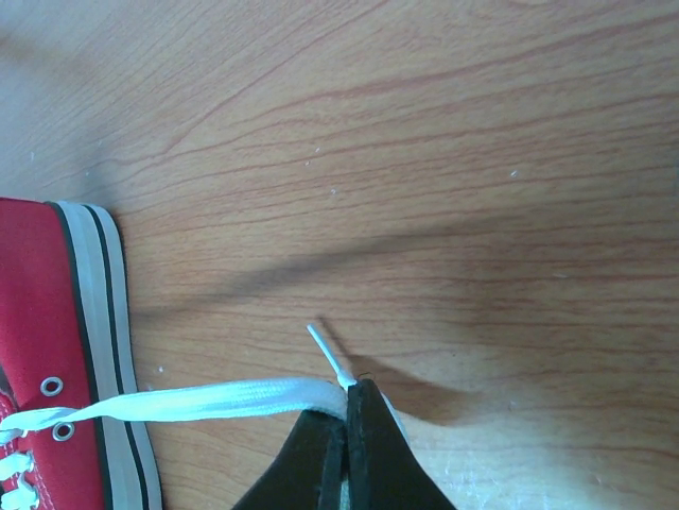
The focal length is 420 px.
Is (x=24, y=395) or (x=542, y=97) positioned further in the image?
(x=24, y=395)

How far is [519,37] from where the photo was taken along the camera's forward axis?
104 mm

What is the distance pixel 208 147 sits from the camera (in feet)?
0.60

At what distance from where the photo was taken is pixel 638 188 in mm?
90

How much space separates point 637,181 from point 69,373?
23.2 centimetres

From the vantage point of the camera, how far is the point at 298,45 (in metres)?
0.15

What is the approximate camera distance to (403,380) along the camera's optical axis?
0.12 metres

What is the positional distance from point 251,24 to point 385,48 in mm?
69

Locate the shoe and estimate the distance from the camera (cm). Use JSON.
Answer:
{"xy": [42, 351], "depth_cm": 19.0}

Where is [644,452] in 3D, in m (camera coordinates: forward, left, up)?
(0.089, -0.066, -0.043)

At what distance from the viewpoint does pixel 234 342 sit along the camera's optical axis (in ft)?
0.57

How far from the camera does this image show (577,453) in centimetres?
9.7

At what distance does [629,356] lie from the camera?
0.09 meters

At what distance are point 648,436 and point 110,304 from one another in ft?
0.75

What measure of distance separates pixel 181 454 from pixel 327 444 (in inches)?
6.42

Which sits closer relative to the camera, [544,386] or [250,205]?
[544,386]

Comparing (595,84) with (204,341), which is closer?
(595,84)

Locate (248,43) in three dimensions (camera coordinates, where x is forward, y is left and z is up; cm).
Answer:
(16.7, 3.7, 8.5)
